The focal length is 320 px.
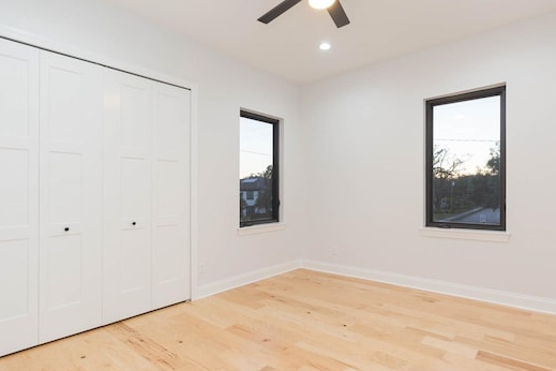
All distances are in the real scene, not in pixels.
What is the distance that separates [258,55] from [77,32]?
1.82 meters

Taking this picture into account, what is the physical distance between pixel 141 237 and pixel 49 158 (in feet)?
3.25

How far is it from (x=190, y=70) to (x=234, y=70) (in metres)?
0.63

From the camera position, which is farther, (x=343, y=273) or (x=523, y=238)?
(x=343, y=273)

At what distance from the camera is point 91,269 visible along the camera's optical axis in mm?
2815

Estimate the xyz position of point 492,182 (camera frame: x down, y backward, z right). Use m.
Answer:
(-0.03, -3.27, 2.31)

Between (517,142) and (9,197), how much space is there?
14.3 feet

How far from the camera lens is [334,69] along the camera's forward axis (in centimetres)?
430

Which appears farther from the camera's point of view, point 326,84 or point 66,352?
point 326,84

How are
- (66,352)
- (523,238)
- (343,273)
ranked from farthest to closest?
1. (343,273)
2. (523,238)
3. (66,352)

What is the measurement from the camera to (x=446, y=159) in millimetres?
3630

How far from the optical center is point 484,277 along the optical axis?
3162 mm

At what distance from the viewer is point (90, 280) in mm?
2806

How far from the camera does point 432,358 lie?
210cm

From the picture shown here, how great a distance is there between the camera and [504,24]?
3055 mm

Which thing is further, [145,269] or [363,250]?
[363,250]

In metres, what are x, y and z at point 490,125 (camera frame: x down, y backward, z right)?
(-0.65, -3.32, 2.31)

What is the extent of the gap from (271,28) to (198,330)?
292 centimetres

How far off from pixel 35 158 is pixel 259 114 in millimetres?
2547

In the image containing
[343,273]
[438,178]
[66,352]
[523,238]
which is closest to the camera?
[66,352]

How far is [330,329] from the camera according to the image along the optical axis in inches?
103

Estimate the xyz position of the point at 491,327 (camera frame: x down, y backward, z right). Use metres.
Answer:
(1.19, -2.53, 1.80)

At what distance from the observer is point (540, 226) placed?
285cm
